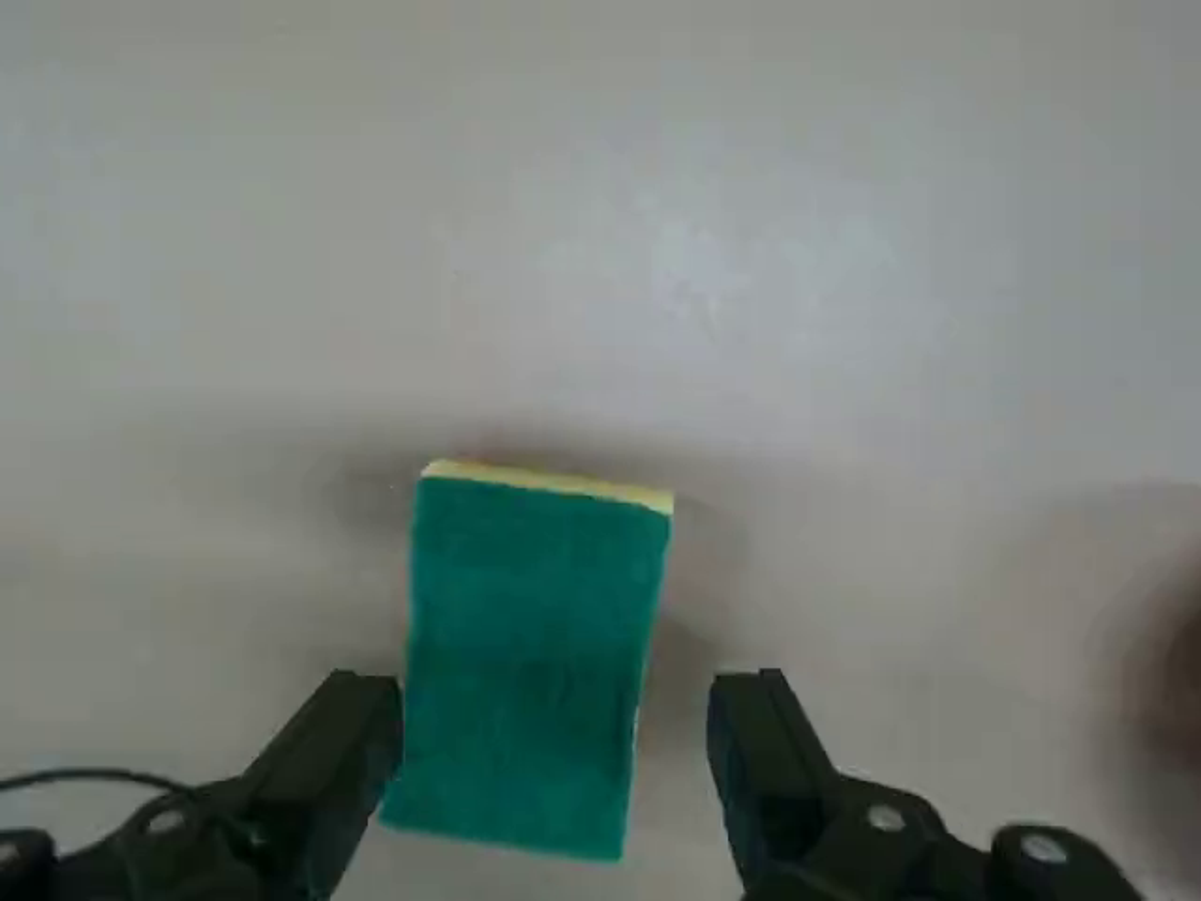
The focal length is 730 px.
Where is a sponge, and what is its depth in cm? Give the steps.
Pixel: (535, 577)
Edge pixels: (409, 641), (643, 677)
Size in the image = √((643 - 409)² + (677 - 641)²) = 237 px
Real size ≈ 6.2 cm
Distance from the camera = focal length · real size / size in the image = 730 · 6.2 / 237 = 19.1 cm
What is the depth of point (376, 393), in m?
0.21
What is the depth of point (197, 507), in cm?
21.5
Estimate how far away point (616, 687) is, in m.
0.19
